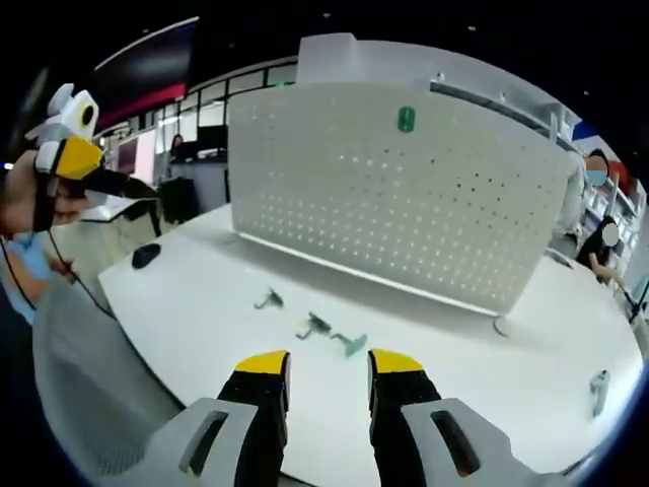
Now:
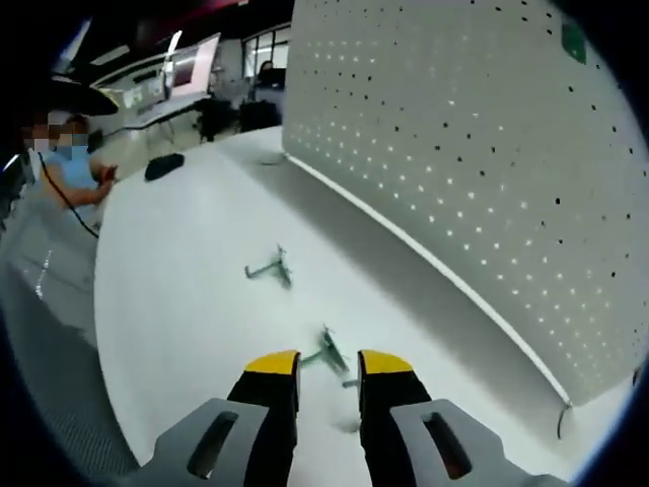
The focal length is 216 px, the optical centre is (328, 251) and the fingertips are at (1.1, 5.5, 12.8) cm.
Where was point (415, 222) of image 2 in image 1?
[352, 257]
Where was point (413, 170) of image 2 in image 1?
[341, 220]
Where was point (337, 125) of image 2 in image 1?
[275, 199]
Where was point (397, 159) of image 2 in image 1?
[325, 218]
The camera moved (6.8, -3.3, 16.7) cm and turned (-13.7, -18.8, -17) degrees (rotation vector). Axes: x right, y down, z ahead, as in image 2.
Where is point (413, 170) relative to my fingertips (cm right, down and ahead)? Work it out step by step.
Match in image 1: (341, 220)
Lens distortion: too large to triangulate
Depth by eye ≈ 21.1 cm
Right of the camera ≈ 9.3 cm
Down from the camera ≈ -8.8 cm
Offset = (right, down, depth) - fingertips = (9.3, -8.8, 21.1) - (1.1, 5.5, 12.8) = (8.2, -14.3, 8.3) cm
Between the fingers? no
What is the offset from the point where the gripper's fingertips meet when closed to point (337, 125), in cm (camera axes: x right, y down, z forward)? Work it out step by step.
Match in image 1: (275, 199)
Lens distortion: too large to triangulate
Depth by eye ≈ 26.1 cm
Right of the camera ≈ 1.2 cm
Down from the camera ≈ -17.5 cm
Offset = (right, down, depth) - fingertips = (1.2, -17.5, 26.1) - (1.1, 5.5, 12.8) = (0.1, -23.0, 13.3) cm
Between the fingers? no
